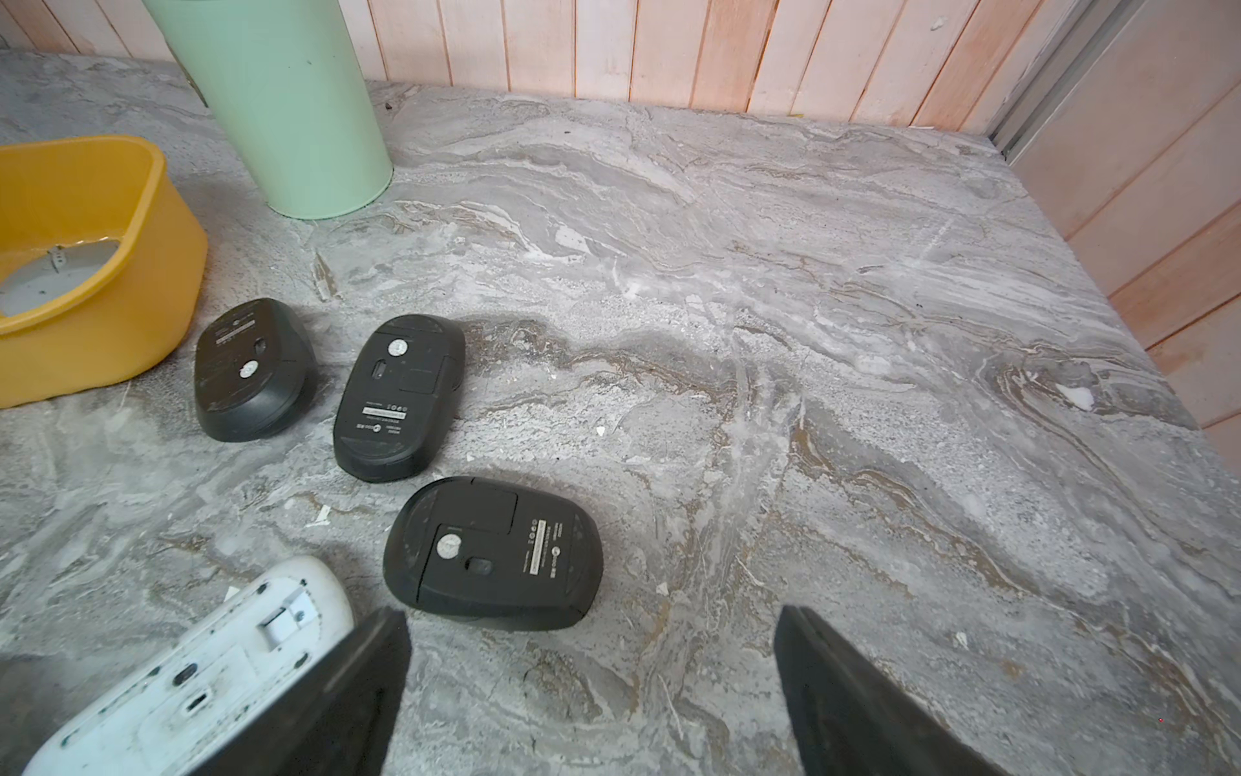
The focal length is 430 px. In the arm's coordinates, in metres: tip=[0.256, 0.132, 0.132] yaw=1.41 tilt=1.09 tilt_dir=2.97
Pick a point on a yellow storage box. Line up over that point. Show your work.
Yellow storage box: pixel (88, 195)
Going straight down, the gripper lands at: (596, 676)
Offset right in the image ≈ -0.358 m
Offset up in the image ≈ 0.261 m
Image right, in the arm's axes = (cos(yaw), sin(yaw)) = (cos(1.41), sin(1.41)) = (0.160, 0.987)
Image up, in the arm's axes = (-sin(yaw), cos(yaw)) = (-0.987, 0.160)
Move = offset right · image right + offset up · image up = -0.358 · (0.160, 0.987) + 0.261 · (-0.987, 0.160) = (-0.315, -0.312) m
Goal = tip + move = (0.256, 0.132) + (-0.315, -0.312) = (-0.059, -0.180) m
Length of the move = √((-0.315)² + (-0.312)²) = 0.443 m
Already lined up (within 0.02 m)? 0.443 ≥ 0.02, so no
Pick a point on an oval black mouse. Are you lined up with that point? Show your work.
Oval black mouse: pixel (403, 389)
Going straight down, the gripper lands at: (596, 676)
Offset right in the image ≈ -0.107 m
Offset up in the image ≈ 0.120 m
Image right, in the arm's axes = (cos(yaw), sin(yaw)) = (cos(1.41), sin(1.41)) = (0.160, 0.987)
Image up, in the arm's axes = (-sin(yaw), cos(yaw)) = (-0.987, 0.160)
Move = offset right · image right + offset up · image up = -0.107 · (0.160, 0.987) + 0.120 · (-0.987, 0.160) = (-0.136, -0.086) m
Goal = tip + move = (0.256, 0.132) + (-0.136, -0.086) = (0.120, 0.046) m
Length of the move = √((-0.136)² + (-0.086)²) = 0.161 m
Lined up (within 0.02 m)? 0.161 ≥ 0.02, so no
